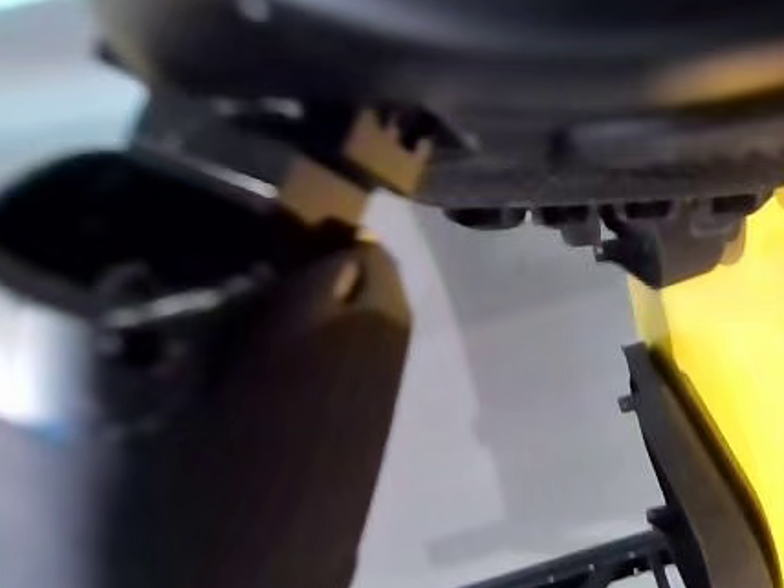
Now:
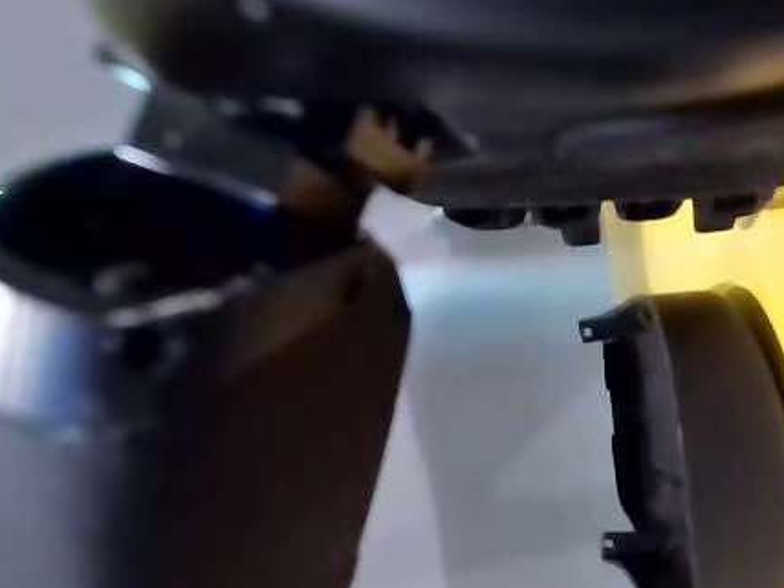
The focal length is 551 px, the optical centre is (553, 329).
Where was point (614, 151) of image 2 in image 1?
on the gripper
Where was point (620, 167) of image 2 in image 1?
on the gripper
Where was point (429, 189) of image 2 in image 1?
on the gripper
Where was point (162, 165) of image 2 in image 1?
on the gripper
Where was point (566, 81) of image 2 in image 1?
on the gripper
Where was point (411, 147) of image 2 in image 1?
on the gripper
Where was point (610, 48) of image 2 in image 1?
on the gripper
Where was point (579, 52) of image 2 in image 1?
on the gripper
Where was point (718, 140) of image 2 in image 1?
on the gripper
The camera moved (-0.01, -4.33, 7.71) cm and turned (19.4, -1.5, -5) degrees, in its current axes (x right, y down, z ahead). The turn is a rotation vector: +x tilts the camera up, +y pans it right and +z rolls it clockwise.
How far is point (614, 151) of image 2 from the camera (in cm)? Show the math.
Same point in image 1: it moves with the camera, so can't triangulate
Estimated depth ~ 6.2 cm
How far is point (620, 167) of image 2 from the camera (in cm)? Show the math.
Same point in image 1: it moves with the camera, so can't triangulate
Estimated depth ~ 6.9 cm
